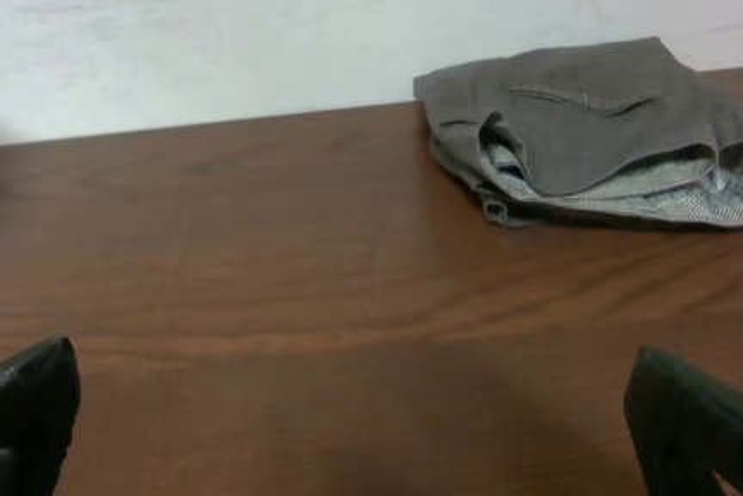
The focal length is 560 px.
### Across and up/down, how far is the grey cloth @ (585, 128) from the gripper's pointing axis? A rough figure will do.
18 centimeters right, 7 centimeters down.

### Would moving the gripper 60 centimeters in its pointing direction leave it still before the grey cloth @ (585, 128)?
No.

